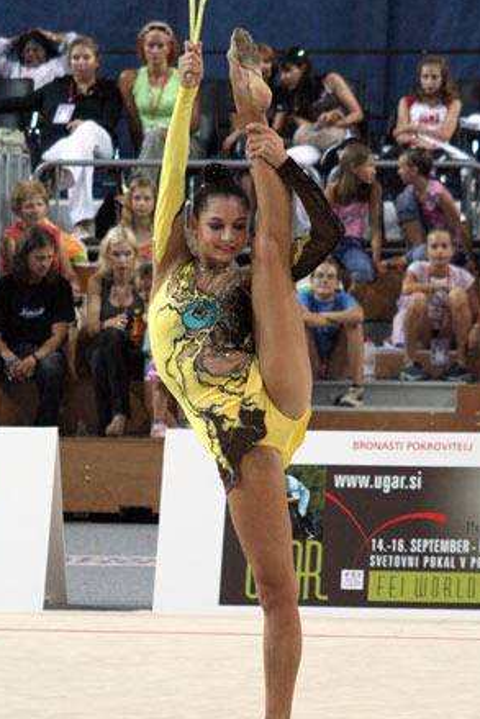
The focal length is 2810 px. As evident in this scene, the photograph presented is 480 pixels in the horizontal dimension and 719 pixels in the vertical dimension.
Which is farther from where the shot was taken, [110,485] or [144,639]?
[110,485]

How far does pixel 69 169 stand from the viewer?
713 inches

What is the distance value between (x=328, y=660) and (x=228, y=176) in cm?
255

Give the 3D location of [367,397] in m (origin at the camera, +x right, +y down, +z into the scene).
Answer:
(0.73, 0.22, 16.16)

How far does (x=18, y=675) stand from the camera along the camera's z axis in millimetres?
8289

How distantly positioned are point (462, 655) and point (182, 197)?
2771mm

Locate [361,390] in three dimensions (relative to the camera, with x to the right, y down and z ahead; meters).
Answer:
(0.67, 0.17, 15.63)

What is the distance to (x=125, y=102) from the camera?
18804mm

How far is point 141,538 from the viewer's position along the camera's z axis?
14407 millimetres

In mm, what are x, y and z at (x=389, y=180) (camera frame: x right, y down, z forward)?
(974, -1166, 18345)

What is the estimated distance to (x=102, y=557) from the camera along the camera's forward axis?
13477 millimetres

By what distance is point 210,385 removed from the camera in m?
6.62

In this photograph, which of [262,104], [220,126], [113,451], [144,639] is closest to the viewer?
[262,104]

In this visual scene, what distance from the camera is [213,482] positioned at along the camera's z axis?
11.0 m

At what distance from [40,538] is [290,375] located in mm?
4711

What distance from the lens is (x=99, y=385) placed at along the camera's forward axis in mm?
15794

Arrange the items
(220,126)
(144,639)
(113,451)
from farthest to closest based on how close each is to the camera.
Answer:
(220,126) > (113,451) > (144,639)

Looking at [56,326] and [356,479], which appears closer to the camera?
[356,479]

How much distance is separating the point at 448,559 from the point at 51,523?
1.58 m

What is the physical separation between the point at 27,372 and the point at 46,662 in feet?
22.9

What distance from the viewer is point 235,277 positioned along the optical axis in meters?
6.67

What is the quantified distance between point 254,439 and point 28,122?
1405cm

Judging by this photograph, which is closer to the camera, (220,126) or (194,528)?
(194,528)
